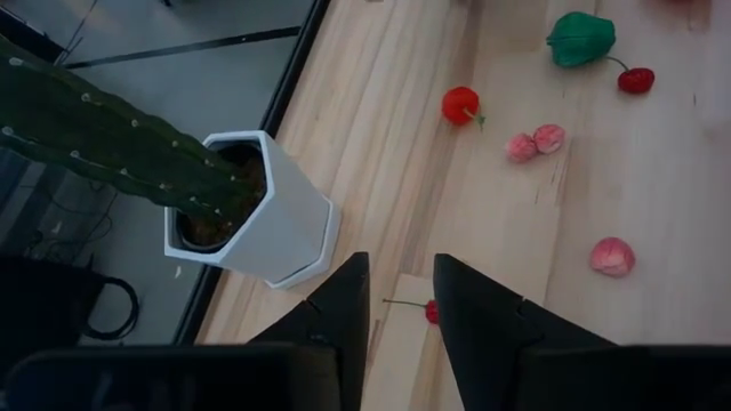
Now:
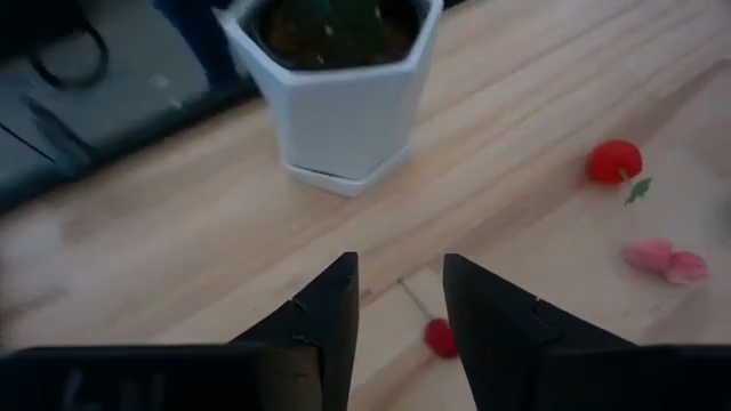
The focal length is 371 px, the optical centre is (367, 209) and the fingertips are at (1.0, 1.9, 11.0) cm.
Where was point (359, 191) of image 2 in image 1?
[327, 262]
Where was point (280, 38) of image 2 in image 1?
[203, 228]
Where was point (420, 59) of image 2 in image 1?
[276, 180]
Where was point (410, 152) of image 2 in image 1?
[339, 210]
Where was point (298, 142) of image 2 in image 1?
[263, 272]
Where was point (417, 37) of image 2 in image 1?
[265, 167]
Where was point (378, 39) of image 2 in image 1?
[248, 184]
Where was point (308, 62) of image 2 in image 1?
[226, 231]
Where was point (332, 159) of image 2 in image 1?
[291, 261]
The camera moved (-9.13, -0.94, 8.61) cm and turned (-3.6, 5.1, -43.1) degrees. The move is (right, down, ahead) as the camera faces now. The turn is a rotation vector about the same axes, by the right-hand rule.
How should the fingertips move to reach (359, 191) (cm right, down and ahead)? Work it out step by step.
Same point in image 1: (327, 262)
Lens distortion: small
Without the rotation = (327, 262) rotated by (3.6, -5.1, 43.1) degrees = (279, 187)
Shift in x = 279 - 359 = -80 px
Pixels from centre = 279 - 367 = -88 px
Depth = (focal length × move right - pixels from centre × move ahead) / shift = (371 × (-9.13) - (-88) × 8.61) / (-80) = (-3387.23 - (-757.68)) / (-80) = -2629.55 / (-80) = 32.9 cm
Right of the camera = (x - centre x) × depth / focal length = (359 - 367) × 32.9 / 371 = -0.7 cm
Down from the camera = (y - centre y) × depth / focal length = (191 - 209) × 32.9 / 371 = -1.6 cm
Offset = (right, down, depth) - fingertips = (-0.7, -1.6, 32.9) - (1.0, 1.9, 11.0) = (-1.7, -3.5, 21.9) cm
Between the fingers? no
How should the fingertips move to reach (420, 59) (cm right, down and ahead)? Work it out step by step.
Same point in image 1: (276, 180)
Lens distortion: small
Without the rotation = (276, 180) rotated by (3.6, -5.1, 43.1) degrees = (297, 89)
Shift in x = 297 - 420 = -123 px
Pixels from centre = 297 - 367 = -70 px
Depth = (focal length × move right - pixels from centre × move ahead) / shift = (371 × (-9.13) - (-70) × 8.61) / (-123) = (-3387.23 - (-602.7)) / (-123) = -2784.53 / (-123) = 22.6 cm
Right of the camera = (x - centre x) × depth / focal length = (420 - 367) × 22.6 / 371 = 3.2 cm
Down from the camera = (y - centre y) × depth / focal length = (59 - 209) × 22.6 / 371 = -9.1 cm
Offset = (right, down, depth) - fingertips = (3.2, -9.1, 22.6) - (1.0, 1.9, 11.0) = (2.2, -11.0, 11.6) cm
Between the fingers? no
